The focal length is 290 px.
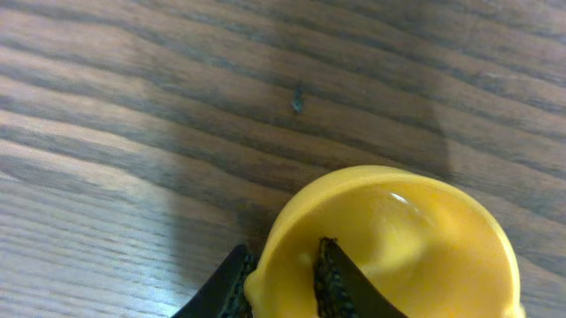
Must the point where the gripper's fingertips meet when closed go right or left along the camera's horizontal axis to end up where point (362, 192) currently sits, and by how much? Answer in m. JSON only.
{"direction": "right", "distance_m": 0.025}

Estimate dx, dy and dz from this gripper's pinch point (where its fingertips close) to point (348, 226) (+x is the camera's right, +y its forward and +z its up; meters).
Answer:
(0.022, 0.001, 0.011)

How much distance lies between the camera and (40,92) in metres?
0.091

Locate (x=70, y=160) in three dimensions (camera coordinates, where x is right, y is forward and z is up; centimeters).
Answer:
(-7.1, 9.4, 0.0)

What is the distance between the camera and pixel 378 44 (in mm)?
92

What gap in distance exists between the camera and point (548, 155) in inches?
3.81

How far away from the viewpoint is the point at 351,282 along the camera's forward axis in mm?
68

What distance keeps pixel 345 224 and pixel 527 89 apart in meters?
0.075

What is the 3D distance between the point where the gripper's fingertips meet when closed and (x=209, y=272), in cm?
2.6

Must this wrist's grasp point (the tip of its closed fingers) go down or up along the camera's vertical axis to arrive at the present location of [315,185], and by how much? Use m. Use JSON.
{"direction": "up", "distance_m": 0.026}

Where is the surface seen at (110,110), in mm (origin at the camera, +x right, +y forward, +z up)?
(-57, 92, 16)

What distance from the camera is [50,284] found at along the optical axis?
9.8 cm

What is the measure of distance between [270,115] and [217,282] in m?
0.052

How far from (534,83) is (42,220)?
0.171 m

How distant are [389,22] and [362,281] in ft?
0.255

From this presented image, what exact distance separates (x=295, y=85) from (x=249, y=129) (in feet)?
0.068

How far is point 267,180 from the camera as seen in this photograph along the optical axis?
0.313 ft

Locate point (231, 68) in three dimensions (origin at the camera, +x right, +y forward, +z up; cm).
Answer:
(-1.7, 9.2, 2.9)

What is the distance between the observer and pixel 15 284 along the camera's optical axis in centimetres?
9.8

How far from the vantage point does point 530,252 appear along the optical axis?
0.100 m

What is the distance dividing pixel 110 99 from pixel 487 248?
0.123 meters

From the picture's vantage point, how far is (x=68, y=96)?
0.092 meters
